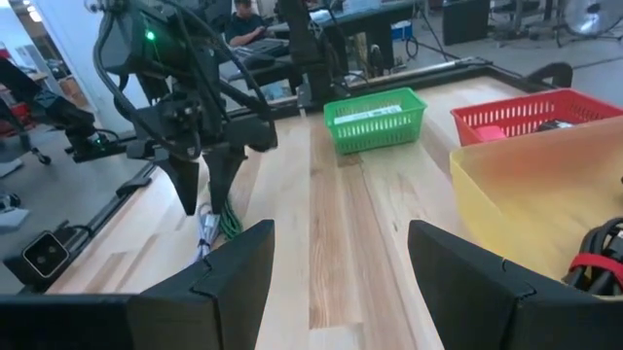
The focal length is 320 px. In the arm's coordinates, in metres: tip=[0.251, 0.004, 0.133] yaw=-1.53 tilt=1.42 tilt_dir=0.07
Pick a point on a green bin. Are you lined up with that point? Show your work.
Green bin: at (373, 121)
Where the gripper would land if lowered vertically: below the picture
Gap right in the picture ~ 0.063 m
Gap up in the picture ~ 0.366 m
Picture right, in the arm's axes = (cos(yaw), sin(yaw)) = (cos(-1.53), sin(-1.53)) = (0.041, -0.999)
Picture up, in the arm's axes = (-sin(yaw), cos(yaw)) = (0.999, 0.041)
Move = gap right * picture right + gap up * picture up = 0.063 * (0.041, -0.999) + 0.366 * (0.999, 0.041) = (0.368, -0.048) m
Target = tip + move = (0.251, 0.004) + (0.368, -0.048) = (0.619, -0.044) m
Distance to move = sqrt(0.368**2 + (-0.048)**2) = 0.371 m
Lined up (within 0.02 m)? 0.371 >= 0.02, so no
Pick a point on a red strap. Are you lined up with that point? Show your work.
Red strap: at (587, 259)
Where the gripper would land if lowered vertically: below the picture
Gap right in the picture ~ 0.165 m
Gap up in the picture ~ 0.079 m
Picture right, in the arm's axes = (cos(yaw), sin(yaw)) = (cos(-1.53), sin(-1.53)) = (0.041, -0.999)
Picture up, in the arm's axes = (-sin(yaw), cos(yaw)) = (0.999, 0.041)
Move = gap right * picture right + gap up * picture up = 0.165 * (0.041, -0.999) + 0.079 * (0.999, 0.041) = (0.086, -0.162) m
Target = tip + move = (0.251, 0.004) + (0.086, -0.162) = (0.337, -0.158) m
Distance to move = sqrt(0.086**2 + (-0.162)**2) = 0.183 m
Lined up (within 0.02 m)? 0.183 >= 0.02, so no
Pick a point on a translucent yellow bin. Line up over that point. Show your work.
Translucent yellow bin: at (537, 180)
Where the gripper would land if lowered vertically: below the picture
Gap right in the picture ~ 0.205 m
Gap up in the picture ~ 0.200 m
Picture right, in the arm's axes = (cos(yaw), sin(yaw)) = (cos(-1.53), sin(-1.53)) = (0.041, -0.999)
Picture up, in the arm's axes = (-sin(yaw), cos(yaw)) = (0.999, 0.041)
Move = gap right * picture right + gap up * picture up = 0.205 * (0.041, -0.999) + 0.200 * (0.999, 0.041) = (0.208, -0.197) m
Target = tip + move = (0.251, 0.004) + (0.208, -0.197) = (0.459, -0.193) m
Distance to move = sqrt(0.208**2 + (-0.197)**2) = 0.286 m
Already lined up (within 0.02 m)? 0.286 >= 0.02, so no
